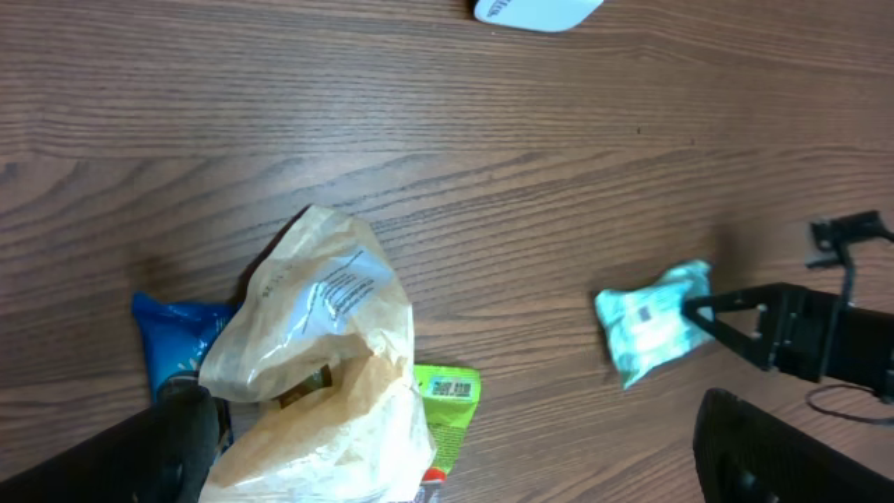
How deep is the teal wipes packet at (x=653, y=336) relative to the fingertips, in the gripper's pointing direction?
approximately 0.248 metres
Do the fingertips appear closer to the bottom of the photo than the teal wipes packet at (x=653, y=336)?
yes
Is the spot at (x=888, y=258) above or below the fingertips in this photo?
above
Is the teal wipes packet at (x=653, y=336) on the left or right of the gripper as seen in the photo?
right
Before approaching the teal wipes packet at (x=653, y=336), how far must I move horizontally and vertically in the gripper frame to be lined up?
0.176 metres to the right, then 0.163 metres down
